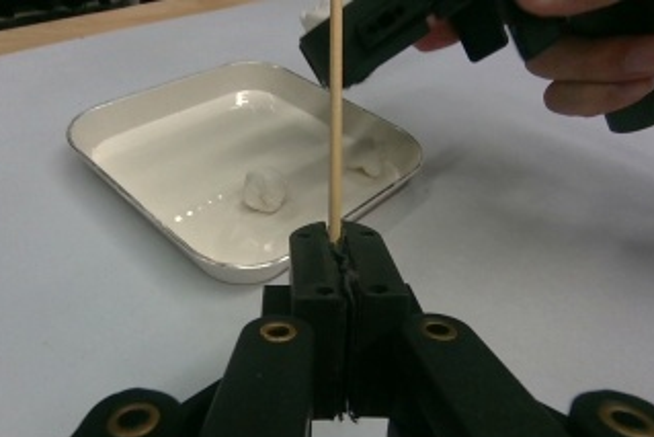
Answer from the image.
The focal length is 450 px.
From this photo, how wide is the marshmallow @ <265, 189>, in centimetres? ~2.2 centimetres.
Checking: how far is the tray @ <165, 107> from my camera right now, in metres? ~0.274 metres.
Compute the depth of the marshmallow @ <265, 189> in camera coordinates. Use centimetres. ~23.0 centimetres.
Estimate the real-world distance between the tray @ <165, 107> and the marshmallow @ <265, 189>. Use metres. ~0.096 metres.
